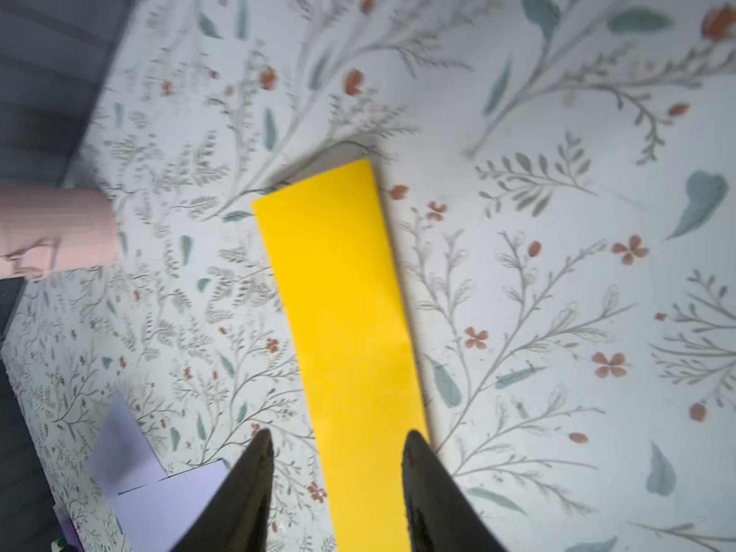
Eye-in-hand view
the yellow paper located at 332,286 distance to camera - 22.2 cm.
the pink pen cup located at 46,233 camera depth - 28.9 cm.
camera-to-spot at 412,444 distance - 8.9 cm.
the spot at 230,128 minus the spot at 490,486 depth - 4.8 cm.
